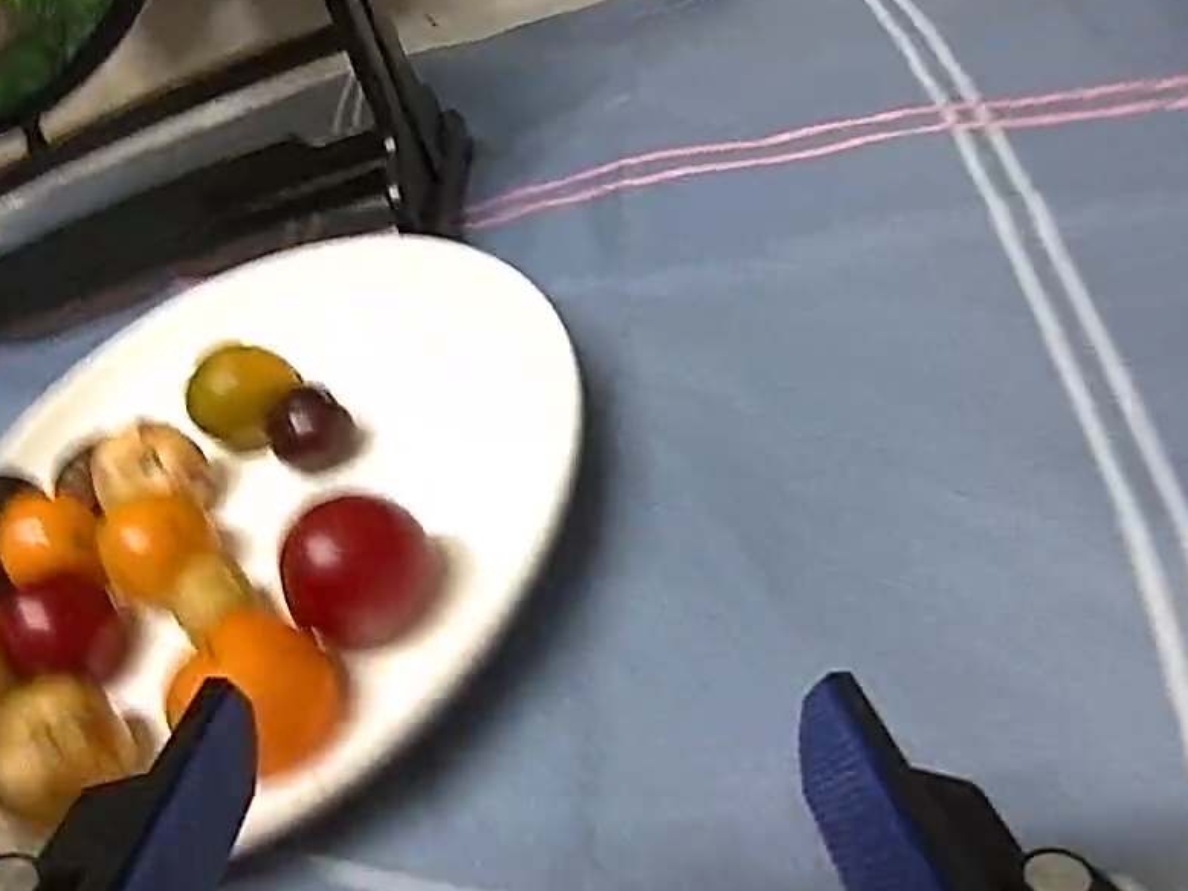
Which would survive longer if the image were gradually cropped from the left: the orange at <150, 537> or the red fruit at <362, 564>? -> the red fruit
If a divider were set up midway between the red fruit at <362, 564> and the orange at <150, 537>, which compartment would the orange at <150, 537> end up in, from the camera's view: right or left? -> left
